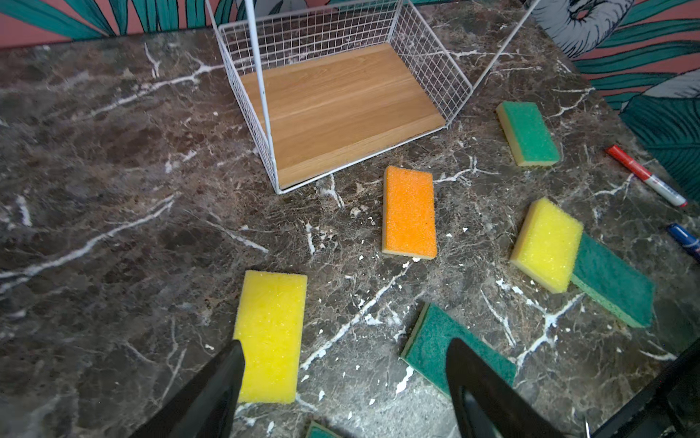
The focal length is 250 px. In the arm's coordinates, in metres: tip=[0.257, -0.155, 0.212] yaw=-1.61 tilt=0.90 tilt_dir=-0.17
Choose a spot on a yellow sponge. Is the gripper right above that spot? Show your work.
Yellow sponge: at (273, 295)
Spot straight below the gripper: (310, 338)
Gap right in the image ≈ -0.043 m
Gap up in the image ≈ 0.040 m
Image right, in the arm's axes = (cos(yaw), sin(yaw)) = (cos(-1.61), sin(-1.61)) = (-0.039, -0.999)
Image up, in the arm's axes = (-sin(yaw), cos(yaw)) = (0.999, -0.039)
Move = gap right × image right + gap up × image up = -0.043 × (-0.039, -0.999) + 0.040 × (0.999, -0.039) = (0.042, 0.041) m
Goal = tip + move = (0.257, -0.155) + (0.042, 0.041) = (0.299, -0.114) m
Length of the move = √(0.042² + 0.041²) = 0.059 m
Lined up (within 0.02 m)? 0.059 ≥ 0.02, so no
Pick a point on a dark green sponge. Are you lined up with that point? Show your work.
Dark green sponge: at (436, 329)
Spot straight below the gripper: (310, 338)
Gap right in the image ≈ 0.142 m
Gap up in the image ≈ 0.008 m
Image right, in the arm's axes = (cos(yaw), sin(yaw)) = (cos(-1.61), sin(-1.61)) = (-0.039, -0.999)
Image up, in the arm's axes = (-sin(yaw), cos(yaw)) = (0.999, -0.039)
Move = gap right × image right + gap up × image up = 0.142 × (-0.039, -0.999) + 0.008 × (0.999, -0.039) = (0.002, -0.142) m
Goal = tip + move = (0.257, -0.155) + (0.002, -0.142) = (0.259, -0.297) m
Length of the move = √(0.002² + (-0.142)²) = 0.142 m
Lined up (within 0.02 m)? 0.142 ≥ 0.02, so no
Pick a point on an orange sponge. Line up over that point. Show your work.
Orange sponge: at (409, 208)
Spot straight below the gripper: (310, 338)
Gap right in the image ≈ 0.125 m
Gap up in the image ≈ 0.147 m
Image right, in the arm's axes = (cos(yaw), sin(yaw)) = (cos(-1.61), sin(-1.61)) = (-0.039, -0.999)
Image up, in the arm's axes = (-sin(yaw), cos(yaw)) = (0.999, -0.039)
Move = gap right × image right + gap up × image up = 0.125 × (-0.039, -0.999) + 0.147 × (0.999, -0.039) = (0.142, -0.131) m
Goal = tip + move = (0.257, -0.155) + (0.142, -0.131) = (0.399, -0.286) m
Length of the move = √(0.142² + (-0.131)²) = 0.193 m
Lined up already (within 0.02 m)? 0.193 ≥ 0.02, so no
